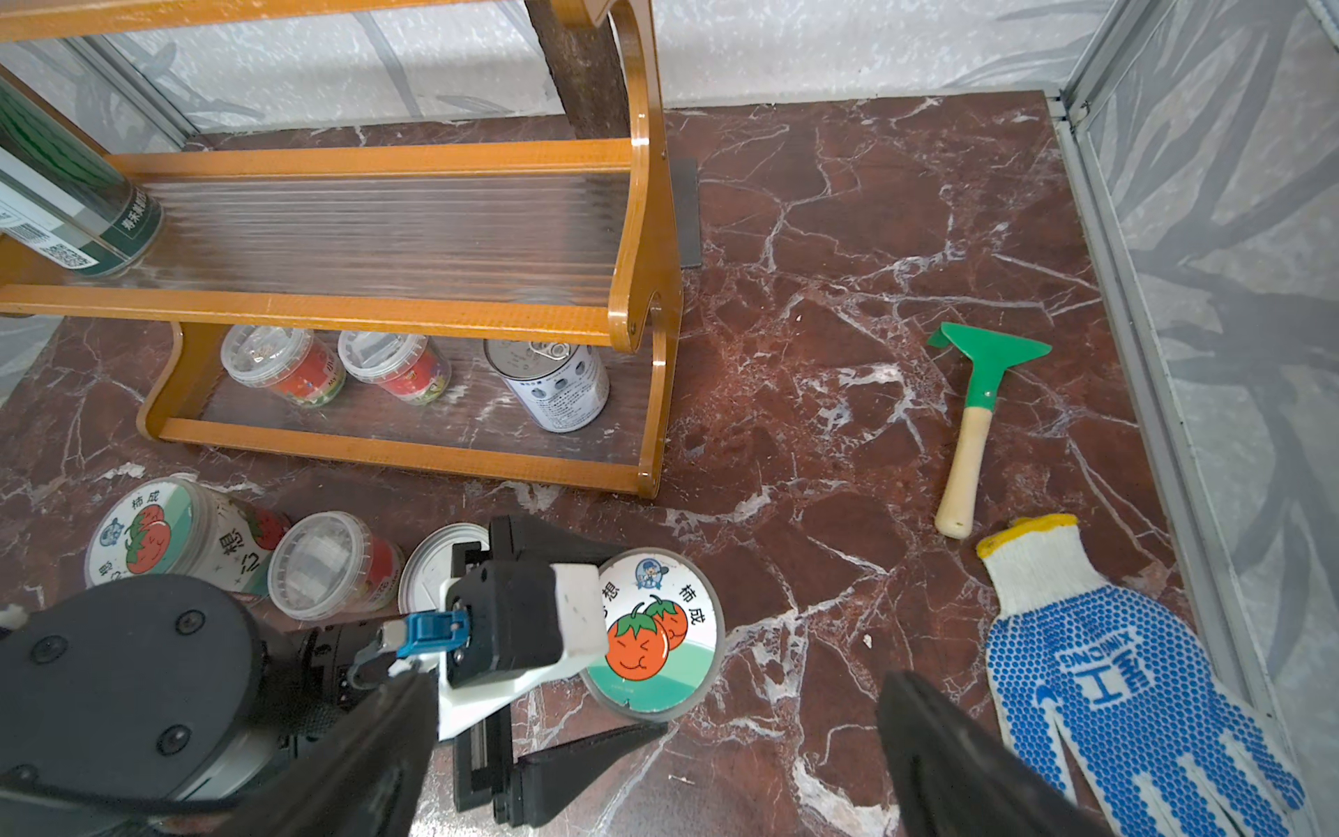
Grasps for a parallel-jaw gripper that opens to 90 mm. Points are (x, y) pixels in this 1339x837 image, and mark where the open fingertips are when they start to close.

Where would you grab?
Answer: [[936, 433], [991, 449]]

